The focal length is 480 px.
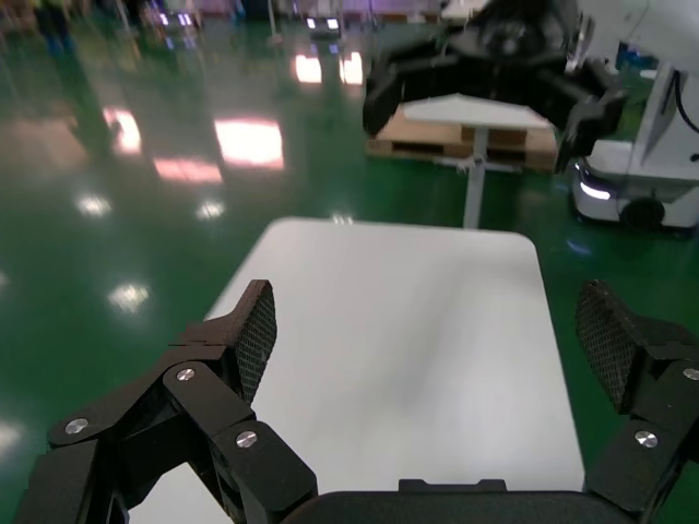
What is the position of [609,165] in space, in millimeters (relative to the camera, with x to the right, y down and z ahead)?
(1108, -412, 1934)

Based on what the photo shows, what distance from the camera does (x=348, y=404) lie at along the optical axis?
24.01 inches

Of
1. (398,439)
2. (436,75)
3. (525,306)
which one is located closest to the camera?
(436,75)

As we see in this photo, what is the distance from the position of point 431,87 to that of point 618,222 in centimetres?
207.2

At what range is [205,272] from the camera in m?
1.872

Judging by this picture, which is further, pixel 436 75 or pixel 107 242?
pixel 107 242

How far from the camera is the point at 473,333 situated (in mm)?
726

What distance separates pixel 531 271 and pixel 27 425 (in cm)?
134.8

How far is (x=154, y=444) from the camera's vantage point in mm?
102

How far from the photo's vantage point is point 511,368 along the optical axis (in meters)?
0.668

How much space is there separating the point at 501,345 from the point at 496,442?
0.578ft

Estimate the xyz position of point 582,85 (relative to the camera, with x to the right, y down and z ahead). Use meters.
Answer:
(0.127, -0.096, 0.249)

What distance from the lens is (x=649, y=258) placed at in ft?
5.822

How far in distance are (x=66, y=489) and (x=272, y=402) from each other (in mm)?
545

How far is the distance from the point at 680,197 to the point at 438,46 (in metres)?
2.070

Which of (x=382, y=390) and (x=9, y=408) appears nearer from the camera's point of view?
(x=382, y=390)

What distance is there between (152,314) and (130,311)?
0.264 ft

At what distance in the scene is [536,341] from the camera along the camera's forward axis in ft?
2.340

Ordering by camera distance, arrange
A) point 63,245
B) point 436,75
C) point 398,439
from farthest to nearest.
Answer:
point 63,245 → point 398,439 → point 436,75

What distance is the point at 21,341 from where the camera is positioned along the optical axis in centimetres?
158.1

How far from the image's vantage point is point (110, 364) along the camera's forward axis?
1.496 meters

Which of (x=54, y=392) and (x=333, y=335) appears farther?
(x=54, y=392)

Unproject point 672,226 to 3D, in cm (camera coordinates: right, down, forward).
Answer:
(140.4, -15.5, 194.9)
